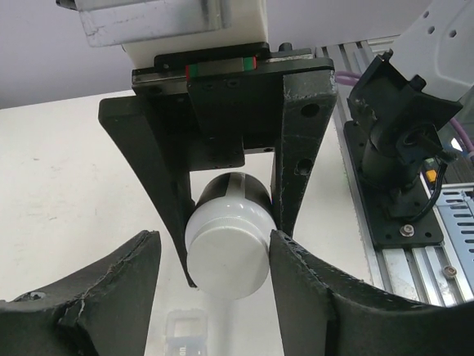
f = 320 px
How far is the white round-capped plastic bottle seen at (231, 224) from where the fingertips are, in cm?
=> 1.1 cm
